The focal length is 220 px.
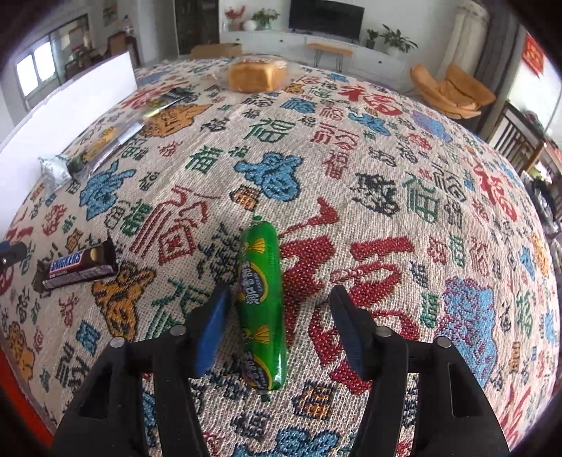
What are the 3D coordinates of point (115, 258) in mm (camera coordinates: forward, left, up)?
(112, 106, -17)

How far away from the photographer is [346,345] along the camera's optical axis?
0.083 meters

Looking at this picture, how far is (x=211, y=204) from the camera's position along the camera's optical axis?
0.155 meters

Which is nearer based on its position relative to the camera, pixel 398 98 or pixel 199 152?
pixel 199 152

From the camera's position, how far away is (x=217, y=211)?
0.151 m

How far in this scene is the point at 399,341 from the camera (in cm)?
6.4

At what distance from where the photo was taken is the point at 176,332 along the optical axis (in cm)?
7.0

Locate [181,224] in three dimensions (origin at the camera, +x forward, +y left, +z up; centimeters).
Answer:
(14.4, 6.9, 0.6)

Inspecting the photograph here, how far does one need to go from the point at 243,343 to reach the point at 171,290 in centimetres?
5.8

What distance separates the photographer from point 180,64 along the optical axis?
1.352ft

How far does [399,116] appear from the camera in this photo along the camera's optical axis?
275 millimetres

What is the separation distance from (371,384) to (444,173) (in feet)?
0.822

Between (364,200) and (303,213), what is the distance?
0.056 metres

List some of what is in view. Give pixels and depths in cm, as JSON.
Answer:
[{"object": "green sausage stick", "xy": [262, 302], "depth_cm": 10.0}, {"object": "patterned tablecloth", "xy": [386, 176], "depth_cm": 18.0}]

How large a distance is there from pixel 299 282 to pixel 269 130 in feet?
0.536

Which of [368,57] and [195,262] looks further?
[368,57]

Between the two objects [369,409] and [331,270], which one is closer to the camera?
[369,409]

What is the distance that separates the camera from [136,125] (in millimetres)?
201
